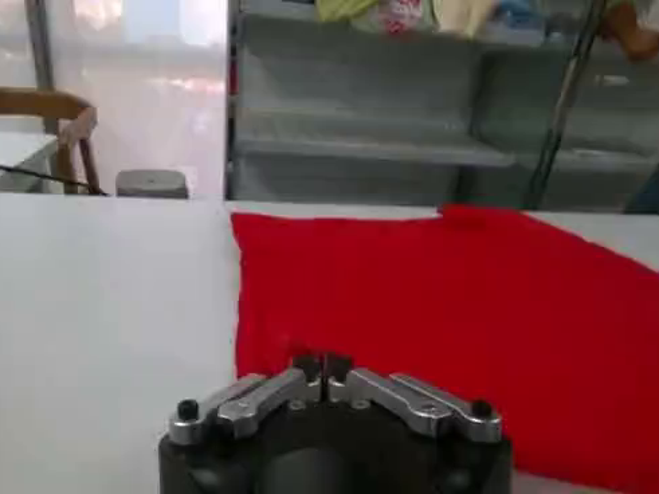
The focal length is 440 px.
In camera coordinates, the spot at (157, 326) has a depth of 0.4 metres.
distance from the spot at (306, 65) to the spot at (157, 326) is roughly 1.4 metres
Out of the spot at (303, 129) and the spot at (215, 67), closest to the camera is the spot at (303, 129).
Ranking the spot at (581, 35) and the spot at (306, 65) by depth, the farther comes out as the spot at (306, 65).
